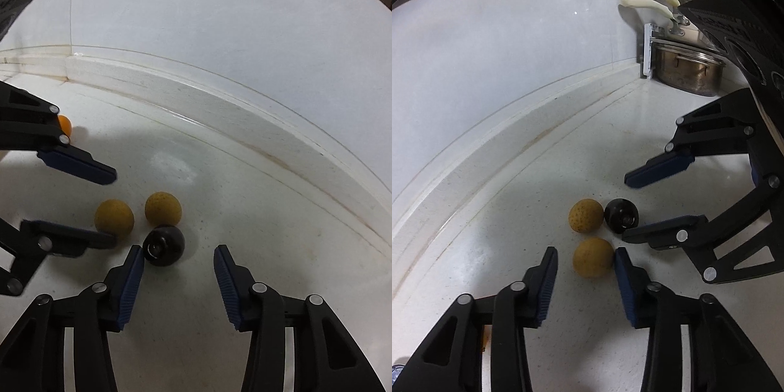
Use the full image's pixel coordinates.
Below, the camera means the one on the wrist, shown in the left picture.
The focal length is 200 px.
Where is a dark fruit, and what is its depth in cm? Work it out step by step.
Position in the image: (163, 245)
Endpoints: (142, 248), (185, 244)
Size in the image = √((185 - 142)² + (248 - 244)²) = 43 px
Real size ≈ 2.5 cm
Distance = focal length · real size / size in the image = 200 · 2.5 / 43 = 11.6 cm
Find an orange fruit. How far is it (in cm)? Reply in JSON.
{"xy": [65, 123], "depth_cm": 15.7}
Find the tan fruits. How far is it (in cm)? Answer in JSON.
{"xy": [113, 219], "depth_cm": 11.9}
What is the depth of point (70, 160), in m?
0.109
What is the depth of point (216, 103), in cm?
19.7
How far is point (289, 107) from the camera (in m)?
0.172
